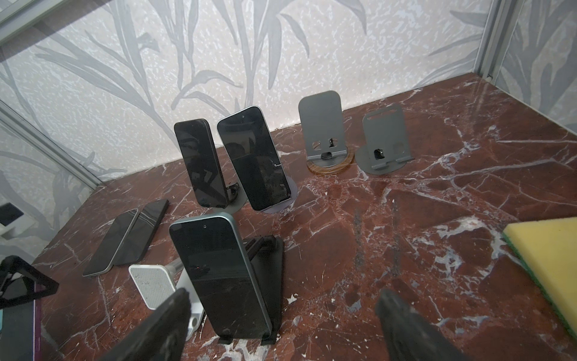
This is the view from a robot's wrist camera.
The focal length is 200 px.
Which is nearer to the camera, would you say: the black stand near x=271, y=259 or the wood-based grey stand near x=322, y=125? The black stand
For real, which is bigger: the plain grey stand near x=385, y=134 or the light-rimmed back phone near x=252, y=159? The light-rimmed back phone
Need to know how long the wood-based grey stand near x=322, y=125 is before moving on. 13.6 cm
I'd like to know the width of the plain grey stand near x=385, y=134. 6.6 cm
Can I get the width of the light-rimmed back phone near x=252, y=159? 7.0 cm
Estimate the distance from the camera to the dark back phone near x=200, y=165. 35.1 cm
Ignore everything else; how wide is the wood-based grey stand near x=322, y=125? 6.9 cm
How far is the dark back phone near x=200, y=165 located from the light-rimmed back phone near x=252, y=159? 10.2 cm
